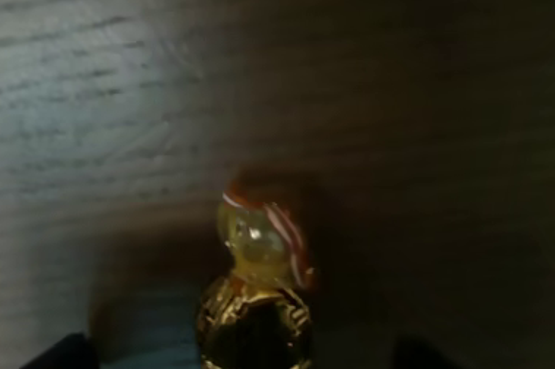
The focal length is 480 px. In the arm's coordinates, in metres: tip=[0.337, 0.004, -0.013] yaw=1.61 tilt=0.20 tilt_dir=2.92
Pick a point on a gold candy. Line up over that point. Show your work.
Gold candy: pixel (254, 308)
Where the gripper would land: (252, 339)
Gap right in the image ≈ 0.000 m
Gap up in the image ≈ 0.017 m
Image right, in the arm's axes = (cos(yaw), sin(yaw)) = (cos(1.61), sin(1.61)) = (-0.039, 0.999)
Image up, in the arm's axes = (-sin(yaw), cos(yaw)) = (-0.999, -0.039)
Move = gap right · image right + gap up · image up = 0.000 · (-0.039, 0.999) + 0.017 · (-0.999, -0.039) = (-0.017, -0.001) m
New position = tip + move = (0.337, 0.004) + (-0.017, -0.001) = (0.320, 0.003) m
Distance to move = √((-0.017)² + (-0.001)²) = 0.017 m
Lined up before moving (within 0.02 m)? 0.017 < 0.02, so yes
